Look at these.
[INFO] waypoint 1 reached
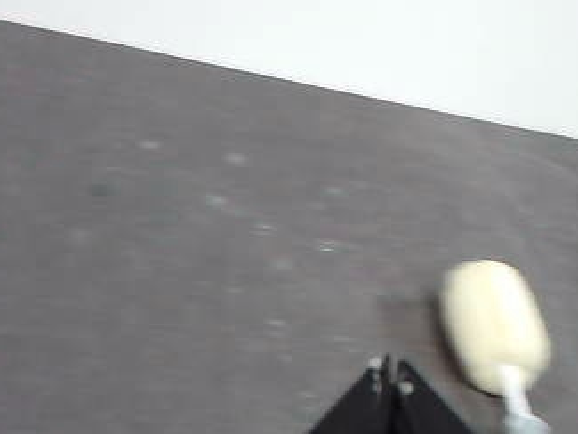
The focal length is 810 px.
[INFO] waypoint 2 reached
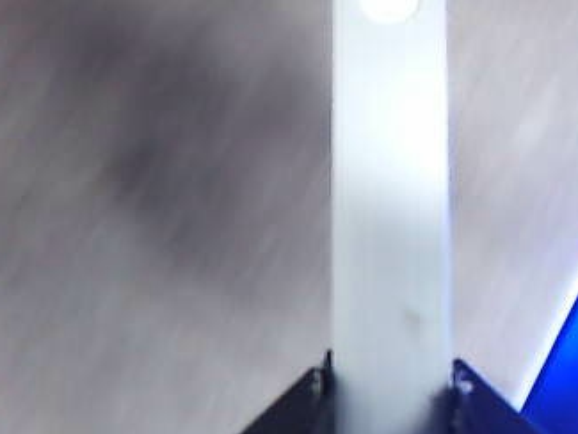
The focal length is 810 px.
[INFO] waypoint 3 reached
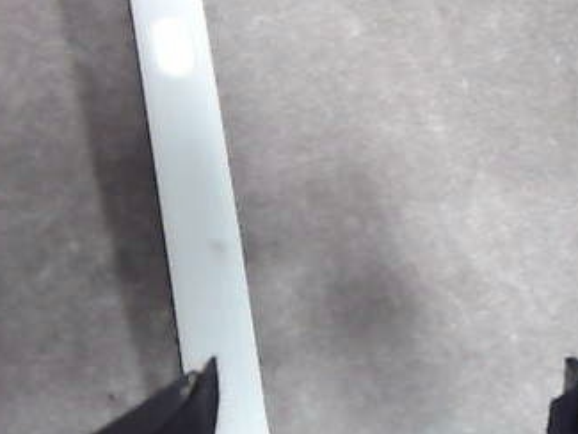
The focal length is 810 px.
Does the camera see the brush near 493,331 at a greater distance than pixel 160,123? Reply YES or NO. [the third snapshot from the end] NO.
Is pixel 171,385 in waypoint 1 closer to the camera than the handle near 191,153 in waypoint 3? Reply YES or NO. NO.
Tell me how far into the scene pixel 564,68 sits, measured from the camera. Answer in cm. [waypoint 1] Approximately 81.8 centimetres.
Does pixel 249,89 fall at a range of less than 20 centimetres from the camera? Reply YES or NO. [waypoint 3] NO.
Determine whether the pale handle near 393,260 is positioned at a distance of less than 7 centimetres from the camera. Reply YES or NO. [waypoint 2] NO.
